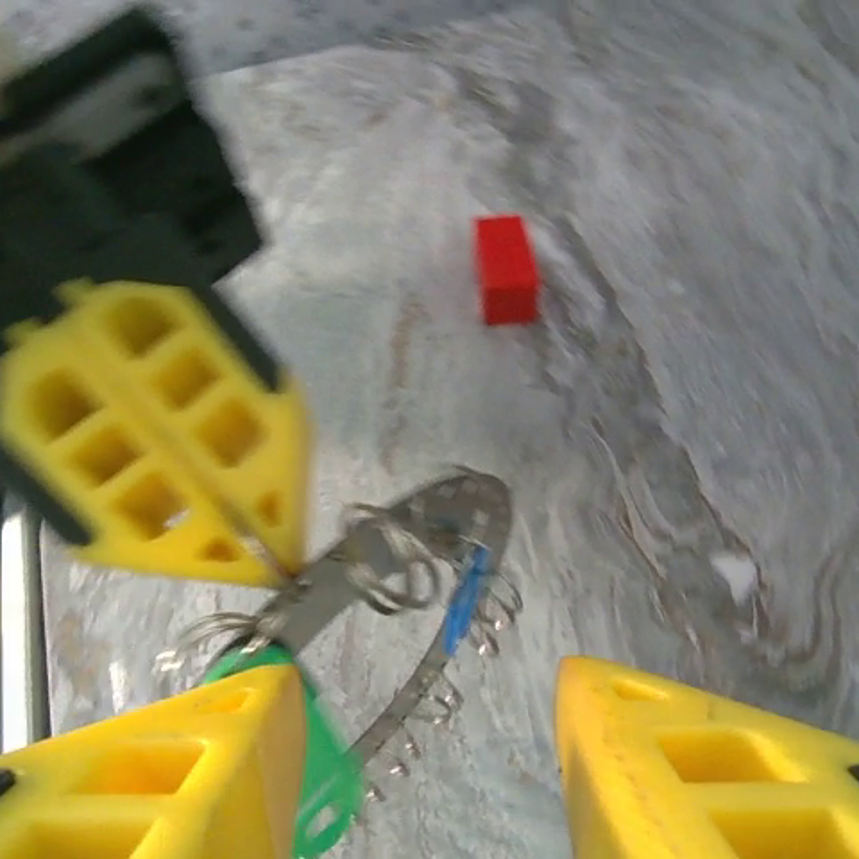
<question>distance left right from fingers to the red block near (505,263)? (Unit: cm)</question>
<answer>Right by 4.5 centimeters.</answer>
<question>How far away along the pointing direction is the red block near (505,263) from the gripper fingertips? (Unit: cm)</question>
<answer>31.4 centimeters.</answer>
